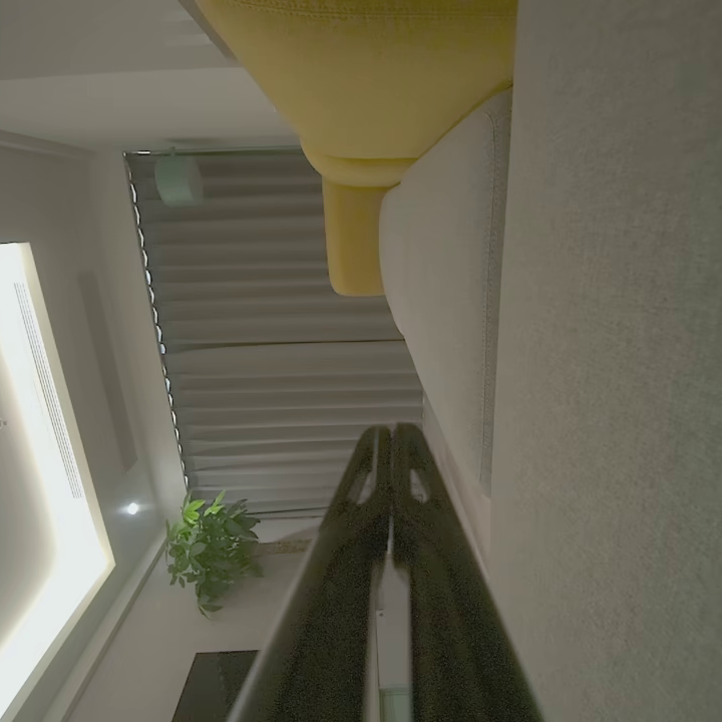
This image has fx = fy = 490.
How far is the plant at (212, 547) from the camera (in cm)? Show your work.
True span ~ 66.8 cm
Endpoints: (181, 509), (238, 580)
Span in pixels = sqrt((238 - 181)**2 + (580 - 509)**2) = 91 px
Distance from the camera = focal length * true span / span in pixels = 490 * 66.8 / 91 = 359.7 cm
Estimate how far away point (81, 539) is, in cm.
306.2
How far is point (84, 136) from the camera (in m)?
2.729
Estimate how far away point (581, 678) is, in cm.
26.1
